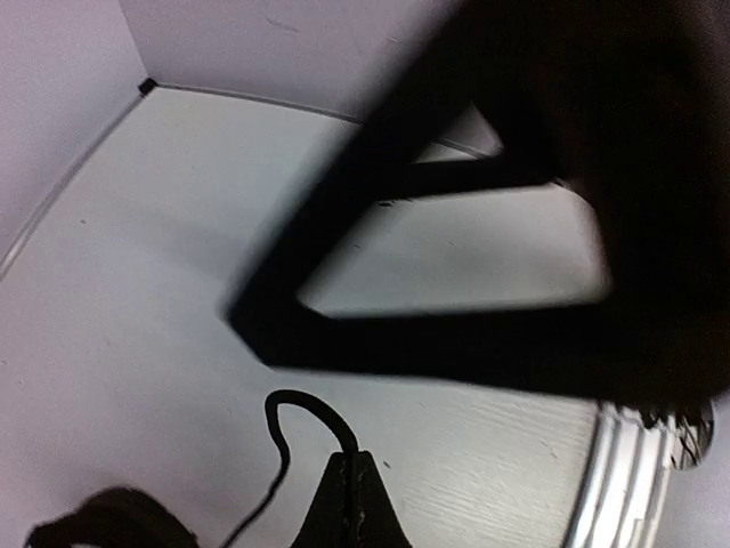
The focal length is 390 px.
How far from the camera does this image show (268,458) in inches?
11.28

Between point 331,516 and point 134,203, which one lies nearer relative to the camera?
point 331,516

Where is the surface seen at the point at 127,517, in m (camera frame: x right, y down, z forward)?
(-0.196, 0.215, 0.246)

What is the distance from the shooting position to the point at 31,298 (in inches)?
14.18

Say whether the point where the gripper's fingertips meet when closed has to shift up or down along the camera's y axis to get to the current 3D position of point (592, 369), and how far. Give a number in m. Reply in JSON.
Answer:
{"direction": "up", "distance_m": 0.036}

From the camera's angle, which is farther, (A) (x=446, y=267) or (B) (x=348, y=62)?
(B) (x=348, y=62)

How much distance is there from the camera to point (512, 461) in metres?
0.279

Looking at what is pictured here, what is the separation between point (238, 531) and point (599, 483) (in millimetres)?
308

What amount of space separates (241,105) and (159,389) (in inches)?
15.53

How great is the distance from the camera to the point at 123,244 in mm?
394

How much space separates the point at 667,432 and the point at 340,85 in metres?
0.542

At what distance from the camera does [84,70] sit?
1.429 ft

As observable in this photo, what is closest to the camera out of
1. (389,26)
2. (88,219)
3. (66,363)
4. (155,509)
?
(155,509)

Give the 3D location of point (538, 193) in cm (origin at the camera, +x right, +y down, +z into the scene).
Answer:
(21.6, -8.6, 41.8)

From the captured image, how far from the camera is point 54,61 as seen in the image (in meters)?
0.377

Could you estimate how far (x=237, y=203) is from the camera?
0.416 m

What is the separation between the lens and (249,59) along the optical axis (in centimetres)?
48.1

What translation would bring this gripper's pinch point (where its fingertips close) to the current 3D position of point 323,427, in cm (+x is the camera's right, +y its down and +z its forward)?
(-2.6, 7.9, 20.5)

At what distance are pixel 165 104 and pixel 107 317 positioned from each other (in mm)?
355

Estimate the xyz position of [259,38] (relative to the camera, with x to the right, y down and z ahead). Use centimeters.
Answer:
(-12.7, -30.3, 44.4)

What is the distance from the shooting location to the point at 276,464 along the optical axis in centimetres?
28.4

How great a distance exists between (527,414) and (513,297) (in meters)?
0.114

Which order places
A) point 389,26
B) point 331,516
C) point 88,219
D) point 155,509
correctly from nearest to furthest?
point 331,516, point 155,509, point 389,26, point 88,219

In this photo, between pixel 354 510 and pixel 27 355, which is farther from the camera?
pixel 27 355

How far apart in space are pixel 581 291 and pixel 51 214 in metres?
0.668

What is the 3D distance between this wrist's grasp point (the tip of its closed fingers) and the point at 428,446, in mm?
226

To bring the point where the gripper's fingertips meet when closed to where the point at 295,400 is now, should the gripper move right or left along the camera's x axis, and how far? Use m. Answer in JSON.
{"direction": "left", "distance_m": 0.051}
